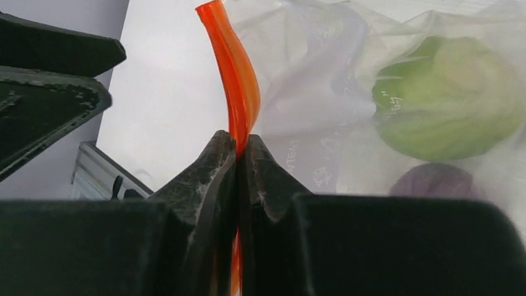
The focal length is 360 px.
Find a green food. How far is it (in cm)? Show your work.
Position in the image: (449, 94)
Endpoints: (412, 52), (482, 153)
Size in the image = √((482 - 412)² + (153 - 52)²) = 123 px
Actual size ≈ 10.4 cm
Depth = focal length × actual size / size in the image = 360 × 10.4 / 123 = 30.4 cm
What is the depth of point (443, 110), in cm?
30.8
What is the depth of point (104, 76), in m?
0.705
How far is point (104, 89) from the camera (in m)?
0.164
